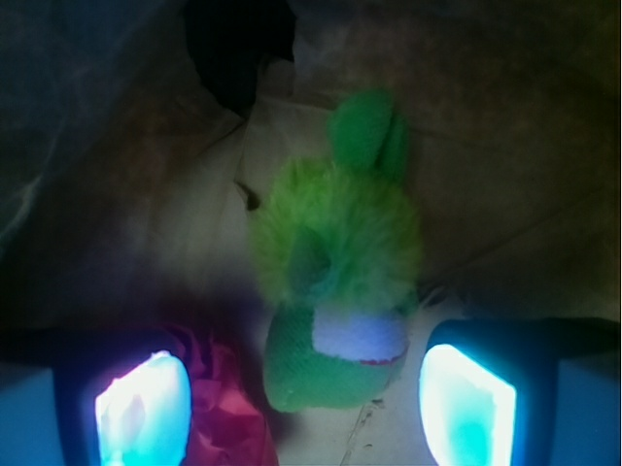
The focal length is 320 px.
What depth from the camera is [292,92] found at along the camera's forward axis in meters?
0.094

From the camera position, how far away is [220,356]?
90 mm

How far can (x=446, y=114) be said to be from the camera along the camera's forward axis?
9.1 cm

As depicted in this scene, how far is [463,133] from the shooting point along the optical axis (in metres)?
0.093

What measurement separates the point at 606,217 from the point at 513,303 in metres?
0.040

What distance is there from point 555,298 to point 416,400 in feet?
0.176

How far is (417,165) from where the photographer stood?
9.8cm

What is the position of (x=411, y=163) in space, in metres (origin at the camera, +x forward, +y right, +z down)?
(0.098, 0.036, -0.023)

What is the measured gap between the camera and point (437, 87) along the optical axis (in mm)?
87

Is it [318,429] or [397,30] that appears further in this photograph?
[318,429]

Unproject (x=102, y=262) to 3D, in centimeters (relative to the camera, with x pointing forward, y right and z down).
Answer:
(9.0, -5.5, 0.7)

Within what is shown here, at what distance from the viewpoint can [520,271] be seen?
0.313 ft

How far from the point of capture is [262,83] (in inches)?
3.76

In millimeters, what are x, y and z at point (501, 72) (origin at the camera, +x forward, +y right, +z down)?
(80, 54, -44)

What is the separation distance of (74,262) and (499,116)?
4.92 inches

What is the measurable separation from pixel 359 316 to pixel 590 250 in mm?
82

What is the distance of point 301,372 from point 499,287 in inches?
2.67

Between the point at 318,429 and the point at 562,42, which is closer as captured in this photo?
the point at 562,42

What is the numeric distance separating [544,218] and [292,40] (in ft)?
0.299

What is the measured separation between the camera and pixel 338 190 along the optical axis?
6.9 centimetres

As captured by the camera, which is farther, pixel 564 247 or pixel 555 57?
pixel 564 247
